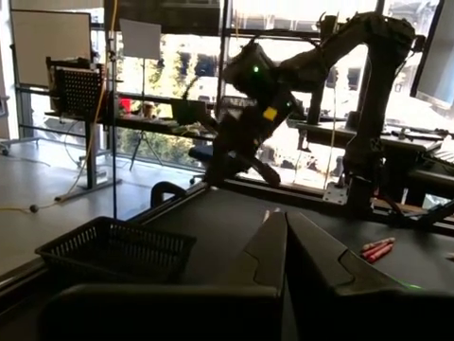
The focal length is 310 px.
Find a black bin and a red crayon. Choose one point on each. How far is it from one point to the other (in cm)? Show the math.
Black bin: at (112, 251), depth ~ 43.3 cm
Red crayon: at (387, 249), depth ~ 54.5 cm
Offset across the image ~ 44.4 cm
Depth offset = 54.5 - 43.3 = 11.2 cm
Distance = sqrt(offset across the image**2 + depth offset**2) = sqrt(44.4**2 + 11.2**2) = 45.8 cm
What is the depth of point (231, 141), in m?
0.487
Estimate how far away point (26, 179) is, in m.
3.029
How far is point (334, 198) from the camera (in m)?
0.736
